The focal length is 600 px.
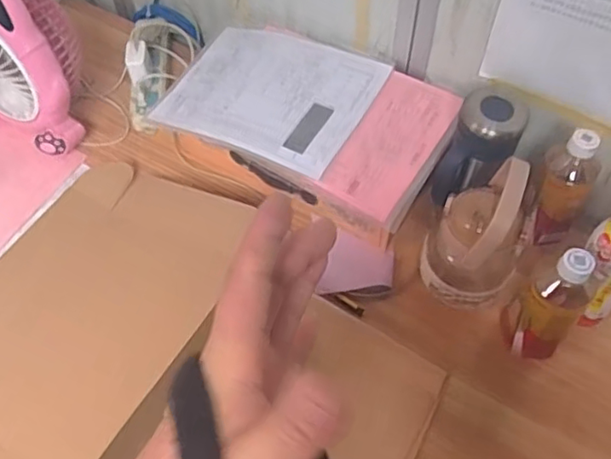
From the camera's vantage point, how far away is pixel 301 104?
2.708ft

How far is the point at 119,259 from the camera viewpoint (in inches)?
35.28

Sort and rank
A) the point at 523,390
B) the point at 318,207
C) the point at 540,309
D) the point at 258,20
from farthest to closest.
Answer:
the point at 258,20, the point at 318,207, the point at 523,390, the point at 540,309

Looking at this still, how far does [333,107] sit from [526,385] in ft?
1.43

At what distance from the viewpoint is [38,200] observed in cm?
85.9

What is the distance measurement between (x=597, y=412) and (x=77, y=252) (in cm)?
71.1

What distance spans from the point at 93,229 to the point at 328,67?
41.2 centimetres

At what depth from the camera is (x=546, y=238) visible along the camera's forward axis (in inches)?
31.60

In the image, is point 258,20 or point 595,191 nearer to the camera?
point 595,191

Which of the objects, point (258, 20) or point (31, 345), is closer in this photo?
point (31, 345)

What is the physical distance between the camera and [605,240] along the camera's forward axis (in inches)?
25.40

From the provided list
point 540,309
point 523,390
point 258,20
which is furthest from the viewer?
point 258,20

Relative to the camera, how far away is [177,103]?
2.871ft

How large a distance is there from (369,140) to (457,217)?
16.4 cm

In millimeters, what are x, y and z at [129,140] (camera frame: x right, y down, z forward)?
(-281, -142, 953)

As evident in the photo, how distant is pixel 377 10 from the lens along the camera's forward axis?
0.80 meters

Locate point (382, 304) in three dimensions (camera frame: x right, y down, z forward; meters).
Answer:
(0.103, 0.100, 0.813)

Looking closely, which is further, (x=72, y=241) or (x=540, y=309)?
(x=72, y=241)

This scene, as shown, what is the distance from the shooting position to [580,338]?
0.76m

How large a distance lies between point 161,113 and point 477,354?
54.9 centimetres

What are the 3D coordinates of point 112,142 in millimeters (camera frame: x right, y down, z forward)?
(-306, -137, 949)

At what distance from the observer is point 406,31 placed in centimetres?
79.3

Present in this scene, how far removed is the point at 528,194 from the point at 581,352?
205mm
